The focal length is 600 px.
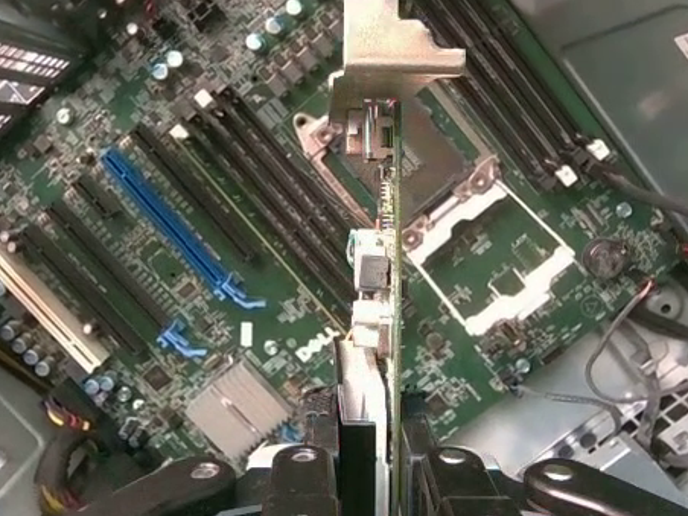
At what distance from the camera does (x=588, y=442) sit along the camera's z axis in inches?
14.38

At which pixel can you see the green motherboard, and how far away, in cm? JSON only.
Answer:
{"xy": [560, 254], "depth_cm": 28.0}

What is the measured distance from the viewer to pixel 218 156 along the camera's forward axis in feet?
1.014

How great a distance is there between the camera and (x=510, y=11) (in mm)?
302

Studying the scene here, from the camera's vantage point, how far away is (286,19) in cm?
29.9

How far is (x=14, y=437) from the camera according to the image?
300 millimetres

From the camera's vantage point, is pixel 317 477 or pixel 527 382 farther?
pixel 527 382

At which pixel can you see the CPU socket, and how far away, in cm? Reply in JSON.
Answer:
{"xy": [446, 163], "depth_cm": 31.5}

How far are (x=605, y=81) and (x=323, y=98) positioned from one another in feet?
0.448

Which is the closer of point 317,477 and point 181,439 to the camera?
point 317,477

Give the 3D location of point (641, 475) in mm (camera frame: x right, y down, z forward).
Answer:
(130, 95, 267)

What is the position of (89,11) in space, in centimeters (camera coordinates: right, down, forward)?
(-12.5, -12.1, 28.5)

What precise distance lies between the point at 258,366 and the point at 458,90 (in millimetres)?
184

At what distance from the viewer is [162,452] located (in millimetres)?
346

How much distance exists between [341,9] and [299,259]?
130 millimetres

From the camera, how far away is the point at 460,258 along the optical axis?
328 mm

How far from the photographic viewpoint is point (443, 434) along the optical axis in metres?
0.348

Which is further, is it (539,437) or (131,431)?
(539,437)

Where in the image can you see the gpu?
[375, 300]

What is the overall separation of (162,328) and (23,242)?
85 millimetres
